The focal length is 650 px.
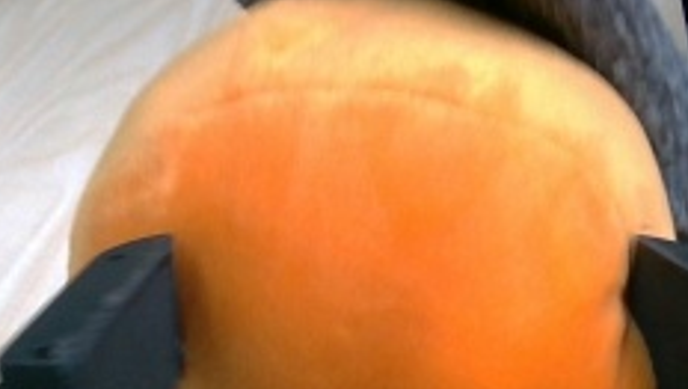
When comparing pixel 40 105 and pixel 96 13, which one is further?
pixel 96 13

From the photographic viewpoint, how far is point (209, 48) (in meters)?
0.101

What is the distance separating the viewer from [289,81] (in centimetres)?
9.3

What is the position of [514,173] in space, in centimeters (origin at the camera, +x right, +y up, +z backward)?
(2.3, 0.3, -8.7)

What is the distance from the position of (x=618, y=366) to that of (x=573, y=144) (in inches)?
1.25

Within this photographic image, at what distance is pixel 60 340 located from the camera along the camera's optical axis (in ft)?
0.210

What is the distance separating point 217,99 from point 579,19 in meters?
0.073

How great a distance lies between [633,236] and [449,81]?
3.6cm

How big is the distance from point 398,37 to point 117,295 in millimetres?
57

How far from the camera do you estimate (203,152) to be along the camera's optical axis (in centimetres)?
9.2

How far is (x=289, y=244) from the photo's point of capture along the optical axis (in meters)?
0.088

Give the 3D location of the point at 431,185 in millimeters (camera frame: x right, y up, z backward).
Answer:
(12, 1, -87)

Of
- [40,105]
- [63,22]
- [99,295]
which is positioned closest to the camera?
[99,295]

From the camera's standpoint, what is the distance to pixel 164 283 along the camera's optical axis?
86 millimetres

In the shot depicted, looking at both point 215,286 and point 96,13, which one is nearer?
point 215,286

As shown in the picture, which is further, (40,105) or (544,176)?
(40,105)

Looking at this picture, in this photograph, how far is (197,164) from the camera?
0.092 metres

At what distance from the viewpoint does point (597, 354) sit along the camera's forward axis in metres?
0.086

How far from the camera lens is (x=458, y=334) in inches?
3.30

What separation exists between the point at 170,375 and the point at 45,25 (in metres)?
0.250

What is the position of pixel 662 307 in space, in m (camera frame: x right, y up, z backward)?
(0.044, -0.016, -0.088)

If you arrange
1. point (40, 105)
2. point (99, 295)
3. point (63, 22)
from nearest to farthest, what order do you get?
point (99, 295), point (40, 105), point (63, 22)

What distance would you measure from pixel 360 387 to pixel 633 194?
49 millimetres
